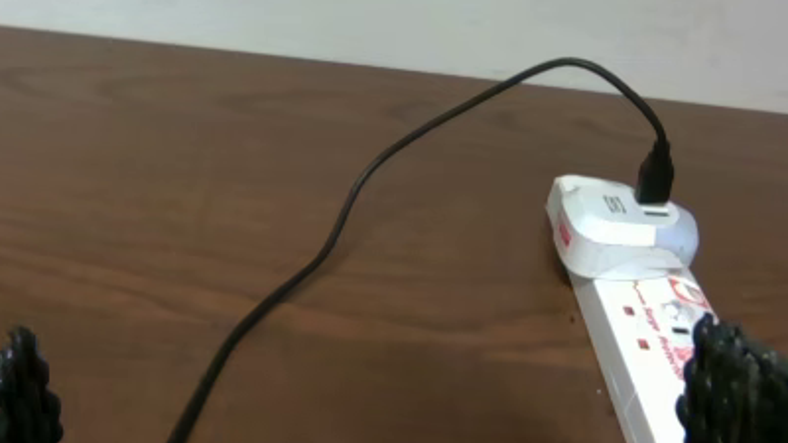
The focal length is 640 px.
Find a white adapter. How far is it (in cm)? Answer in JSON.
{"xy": [625, 241], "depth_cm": 32.4}
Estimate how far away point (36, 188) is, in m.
0.41
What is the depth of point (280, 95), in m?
0.55
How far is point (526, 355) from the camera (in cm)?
32.0
